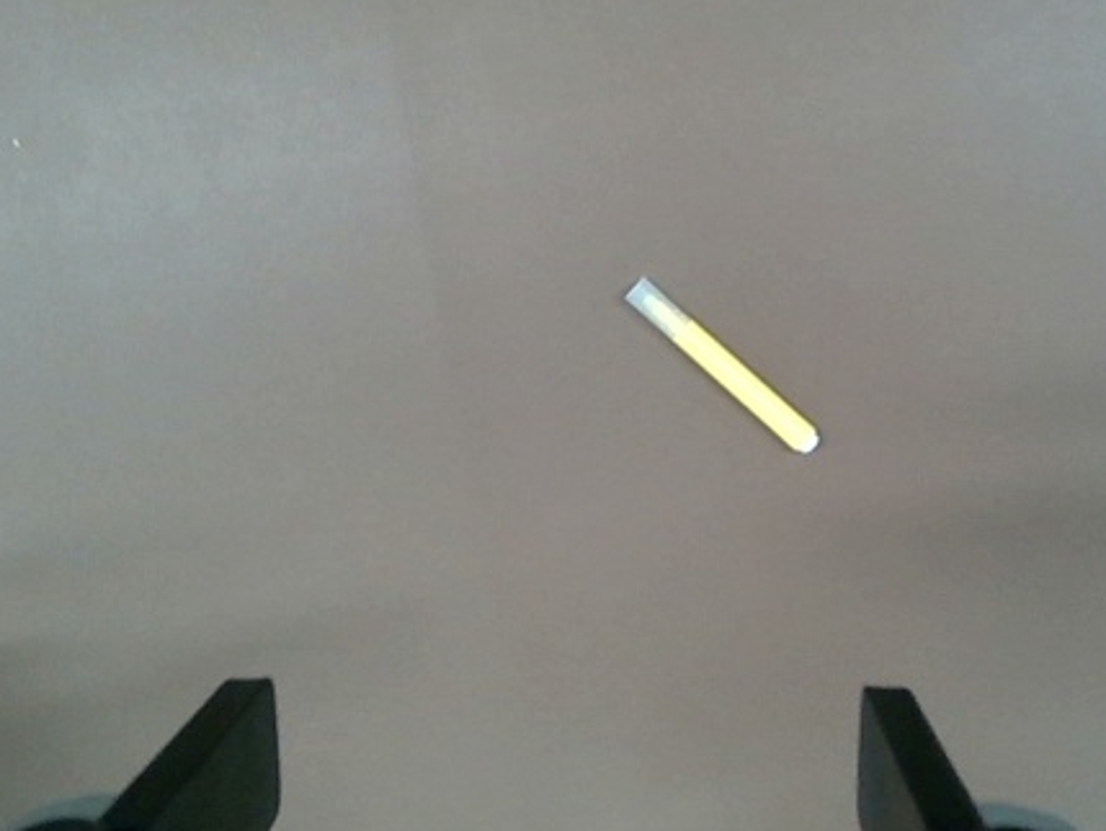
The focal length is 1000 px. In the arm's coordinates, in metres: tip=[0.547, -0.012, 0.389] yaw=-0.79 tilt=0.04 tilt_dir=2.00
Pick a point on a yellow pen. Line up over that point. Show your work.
Yellow pen: pixel (720, 367)
Spot straight below the gripper: (640, 381)
Error right in the picture ≈ 0.044 m
Error up in the picture ≈ 0.007 m
Picture right, in the arm's axes = (cos(yaw), sin(yaw)) = (cos(-0.79), sin(-0.79)) = (0.704, -0.710)
Picture up, in the arm's axes = (-sin(yaw), cos(yaw)) = (0.710, 0.704)
Move = error right × picture right + error up × picture up = 0.044 × (0.704, -0.710) + 0.007 × (0.710, 0.704) = (0.036, -0.026) m
Target = tip + move = (0.547, -0.012) + (0.036, -0.026) = (0.583, -0.038) m
Distance to move = √(0.036² + (-0.026)²) = 0.044 m
Lined up to begin with (within 0.02 m)? 0.044 ≥ 0.02, so no
